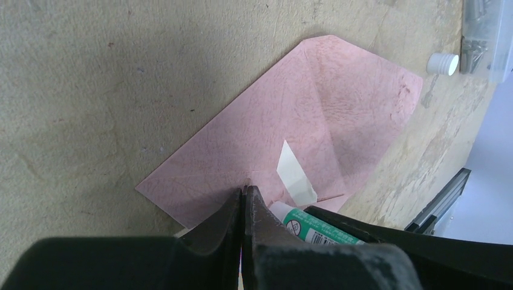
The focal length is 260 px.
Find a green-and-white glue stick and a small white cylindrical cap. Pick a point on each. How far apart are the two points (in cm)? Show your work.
Green-and-white glue stick: at (316, 232), depth ≈ 14.6 cm
Small white cylindrical cap: at (442, 63), depth ≈ 25.1 cm
Gap in the image plane ≈ 19.6 cm
Depth gap = 25.1 - 14.6 = 10.5 cm
Distance = sqrt(gap in the image plane^2 + depth gap^2) = sqrt(19.6^2 + 10.5^2) = 22.2 cm
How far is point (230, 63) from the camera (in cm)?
11.8
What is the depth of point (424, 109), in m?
0.300
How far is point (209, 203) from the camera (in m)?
0.139
